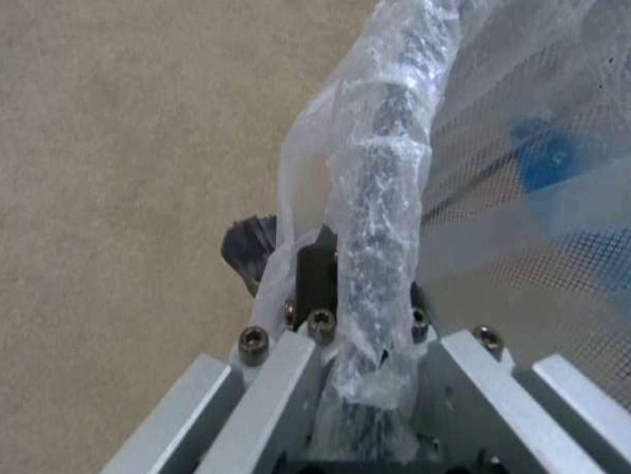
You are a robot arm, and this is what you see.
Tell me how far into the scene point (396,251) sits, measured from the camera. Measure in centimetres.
9.1 centimeters
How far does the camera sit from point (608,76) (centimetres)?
17.2 centimeters
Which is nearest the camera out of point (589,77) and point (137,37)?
Point (589,77)
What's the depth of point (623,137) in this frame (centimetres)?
18.0 centimeters
